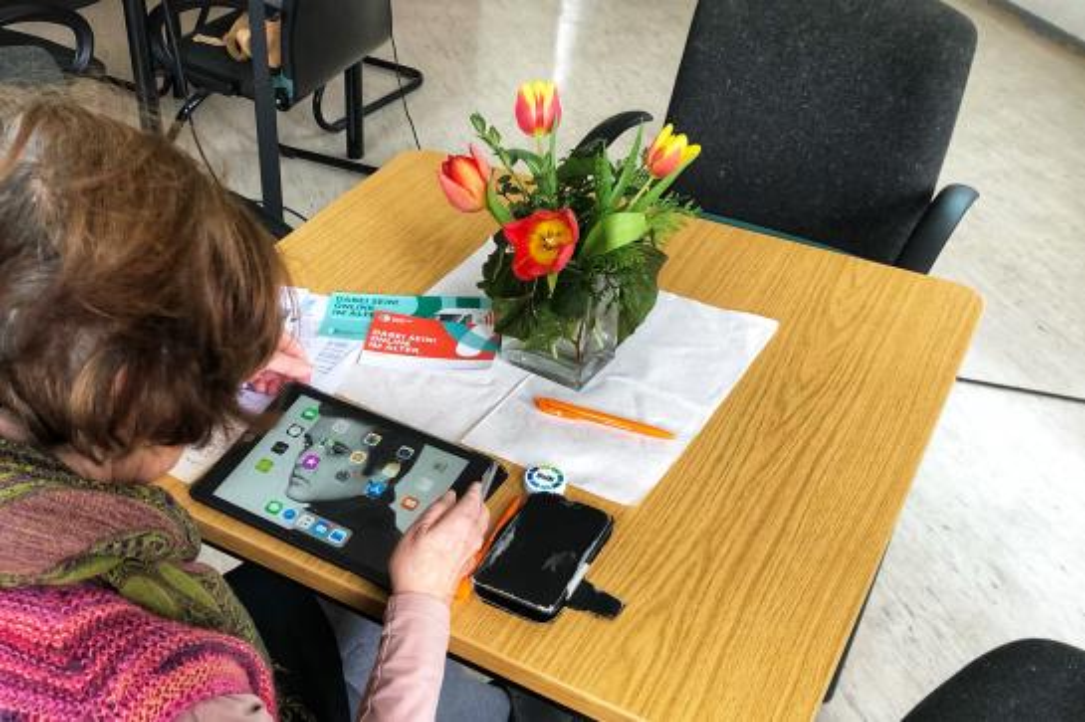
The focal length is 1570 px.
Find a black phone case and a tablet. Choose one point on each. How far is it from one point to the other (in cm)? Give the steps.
Black phone case: at (542, 555), depth ~ 140.1 cm
Tablet: at (339, 480), depth ~ 146.3 cm
Difference across the image ~ 19.9 cm
Depth difference = 146.3 - 140.1 = 6.2 cm
Straight-line distance = sqrt(difference across the image**2 + depth difference**2) = sqrt(19.9**2 + 6.2**2) = 20.8 cm
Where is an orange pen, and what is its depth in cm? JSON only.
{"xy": [598, 418], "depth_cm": 155.3}
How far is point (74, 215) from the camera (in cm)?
111.3
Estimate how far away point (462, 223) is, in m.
1.863
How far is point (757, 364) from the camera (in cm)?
165.0
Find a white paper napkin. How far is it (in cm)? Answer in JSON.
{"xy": [630, 386], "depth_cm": 160.8}
